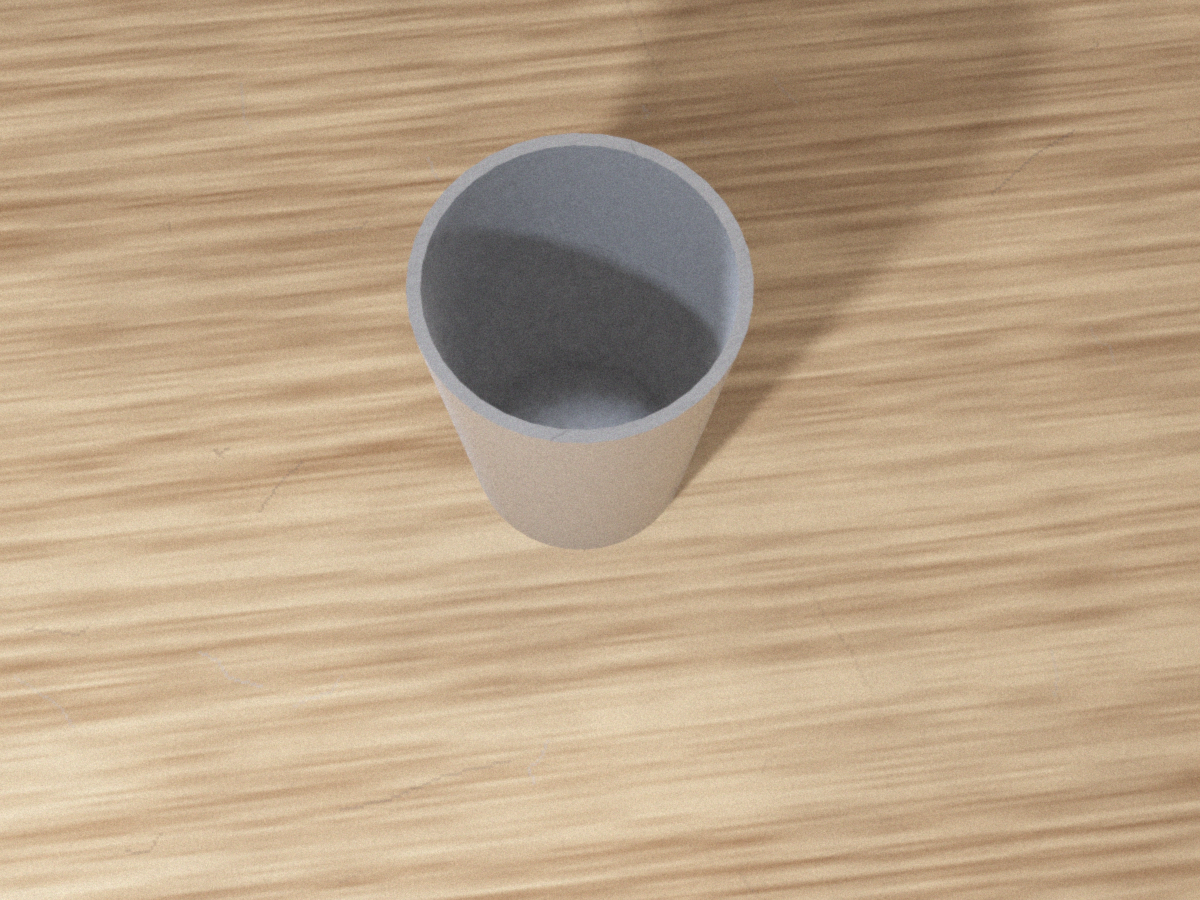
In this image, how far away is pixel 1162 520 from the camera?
0.582 m

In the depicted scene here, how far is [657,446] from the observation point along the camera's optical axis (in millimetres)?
509

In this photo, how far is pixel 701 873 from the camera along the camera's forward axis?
54.7cm

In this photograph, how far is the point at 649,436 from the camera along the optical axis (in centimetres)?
49.8

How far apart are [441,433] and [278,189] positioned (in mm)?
80

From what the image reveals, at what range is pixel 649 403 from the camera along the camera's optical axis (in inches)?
23.18

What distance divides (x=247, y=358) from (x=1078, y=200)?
214mm

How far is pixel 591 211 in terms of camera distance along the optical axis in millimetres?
540

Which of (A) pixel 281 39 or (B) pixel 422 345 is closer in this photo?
(B) pixel 422 345

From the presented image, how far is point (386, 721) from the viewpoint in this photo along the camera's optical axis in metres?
0.561

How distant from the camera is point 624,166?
20.61 inches

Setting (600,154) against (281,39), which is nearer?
(600,154)

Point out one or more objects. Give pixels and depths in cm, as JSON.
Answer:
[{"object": "cup", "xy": [579, 327], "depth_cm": 58.0}]

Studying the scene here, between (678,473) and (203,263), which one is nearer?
(678,473)

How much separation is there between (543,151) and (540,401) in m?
0.087

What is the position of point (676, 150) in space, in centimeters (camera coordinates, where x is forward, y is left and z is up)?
(62.2, -2.0, 7.7)

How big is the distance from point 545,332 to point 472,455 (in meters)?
0.049

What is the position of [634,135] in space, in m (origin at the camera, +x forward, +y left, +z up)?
(0.623, -0.009, 0.081)
